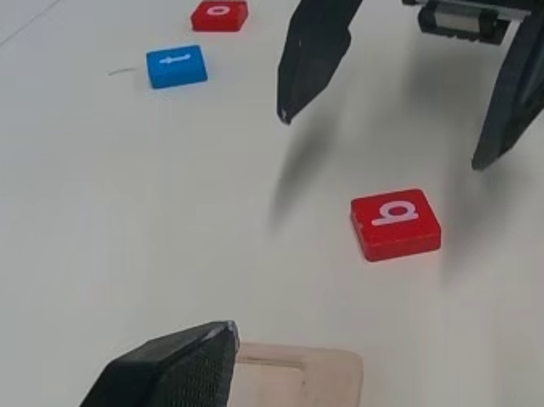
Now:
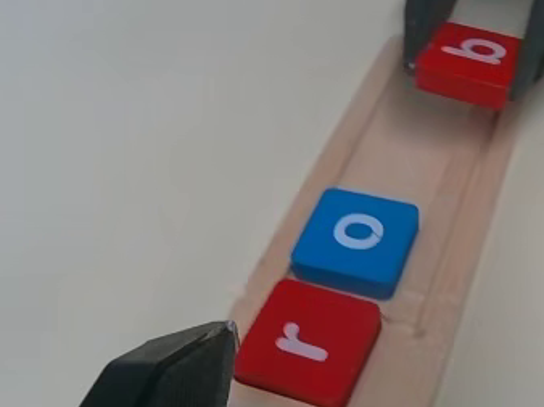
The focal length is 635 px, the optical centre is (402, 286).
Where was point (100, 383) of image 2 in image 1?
on the gripper
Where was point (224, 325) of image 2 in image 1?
on the gripper
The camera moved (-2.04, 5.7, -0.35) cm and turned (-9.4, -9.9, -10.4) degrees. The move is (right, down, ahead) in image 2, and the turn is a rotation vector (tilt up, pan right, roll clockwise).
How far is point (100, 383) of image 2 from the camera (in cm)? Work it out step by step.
Same point in image 1: it moves with the camera, so can't triangulate
Depth ~ 7.3 cm
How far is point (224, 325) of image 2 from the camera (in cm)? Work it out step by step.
Same point in image 1: it moves with the camera, so can't triangulate
Depth ~ 9.8 cm
